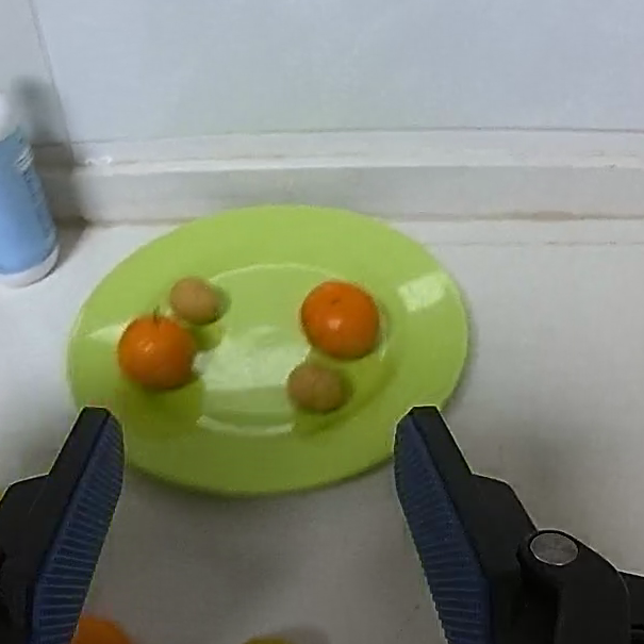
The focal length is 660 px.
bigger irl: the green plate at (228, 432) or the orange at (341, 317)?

The green plate

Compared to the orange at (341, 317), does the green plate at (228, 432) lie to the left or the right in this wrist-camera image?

Left

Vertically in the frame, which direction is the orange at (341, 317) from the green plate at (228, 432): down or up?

Up

